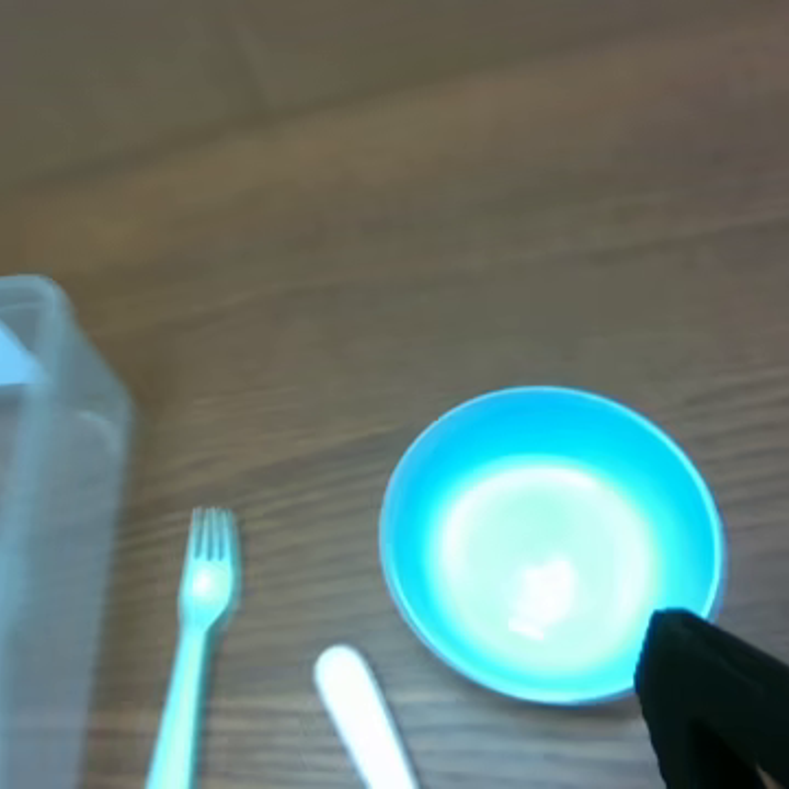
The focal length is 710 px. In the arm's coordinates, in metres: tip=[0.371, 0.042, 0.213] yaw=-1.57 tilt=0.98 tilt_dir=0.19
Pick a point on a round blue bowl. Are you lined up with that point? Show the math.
Round blue bowl: at (555, 540)
Where the gripper would land if it went straight down: (444, 755)
Error right in the picture ≈ 0.054 m
Error up in the picture ≈ 0.082 m
Picture right, in the arm's axes = (cos(yaw), sin(yaw)) = (cos(-1.57), sin(-1.57)) = (0.001, -1.000)
Picture up, in the arm's axes = (-sin(yaw), cos(yaw)) = (1.000, 0.001)
Move = error right · picture right + error up · picture up = 0.054 · (0.001, -1.000) + 0.082 · (1.000, 0.001) = (0.082, -0.054) m
New position = tip + move = (0.371, 0.042) + (0.082, -0.054) = (0.453, -0.012) m
Length of the move = √(0.082² + (-0.054)²) = 0.098 m
Lined up (within 0.02 m)? 0.098 ≥ 0.02, so no
